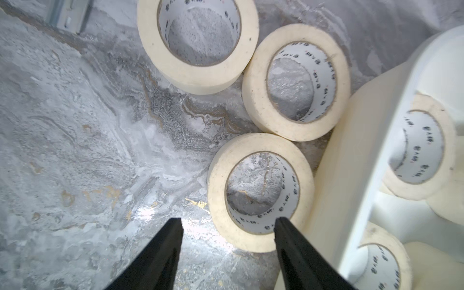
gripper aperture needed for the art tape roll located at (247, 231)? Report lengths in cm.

11.2 cm

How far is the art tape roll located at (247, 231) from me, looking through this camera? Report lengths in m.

0.166 m

